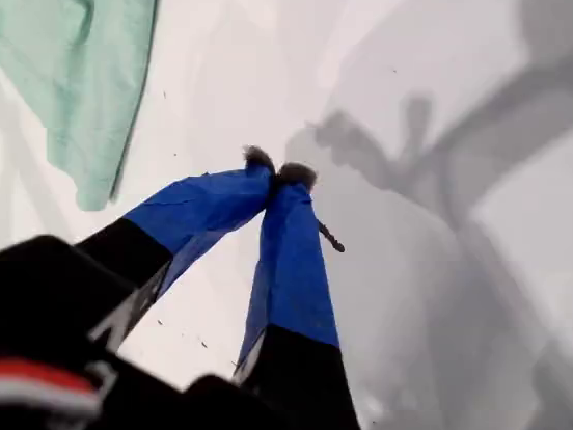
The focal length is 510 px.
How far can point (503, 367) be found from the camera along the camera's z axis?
16.7 centimetres

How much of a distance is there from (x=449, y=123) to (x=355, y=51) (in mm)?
42

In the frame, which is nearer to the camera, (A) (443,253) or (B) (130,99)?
(A) (443,253)

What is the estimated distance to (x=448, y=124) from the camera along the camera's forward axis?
0.162 m

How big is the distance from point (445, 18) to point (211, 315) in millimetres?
178

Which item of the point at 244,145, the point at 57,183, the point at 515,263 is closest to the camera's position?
the point at 515,263

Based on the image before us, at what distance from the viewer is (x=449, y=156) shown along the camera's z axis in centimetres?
16.4

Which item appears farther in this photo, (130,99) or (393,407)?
(130,99)

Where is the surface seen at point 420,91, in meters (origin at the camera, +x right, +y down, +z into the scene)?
(0.043, -0.039, 0.166)

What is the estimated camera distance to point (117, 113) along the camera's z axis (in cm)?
27.3

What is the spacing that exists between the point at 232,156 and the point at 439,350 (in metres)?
0.119

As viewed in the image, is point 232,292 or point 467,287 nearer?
point 467,287

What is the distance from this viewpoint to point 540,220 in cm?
15.1

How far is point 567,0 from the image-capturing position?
5.36 inches

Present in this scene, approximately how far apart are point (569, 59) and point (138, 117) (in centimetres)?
20.7

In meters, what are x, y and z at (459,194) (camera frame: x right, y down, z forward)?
(0.055, -0.006, 0.165)

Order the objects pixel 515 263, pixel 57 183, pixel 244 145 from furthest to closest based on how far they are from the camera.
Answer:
pixel 57 183, pixel 244 145, pixel 515 263

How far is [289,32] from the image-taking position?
0.197 metres

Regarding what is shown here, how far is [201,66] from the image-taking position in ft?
0.768

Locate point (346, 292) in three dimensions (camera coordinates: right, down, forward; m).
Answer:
(0.024, 0.031, 0.203)

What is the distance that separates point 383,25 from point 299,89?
41mm

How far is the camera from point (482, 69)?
0.153 m

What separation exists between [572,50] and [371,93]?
6.1cm
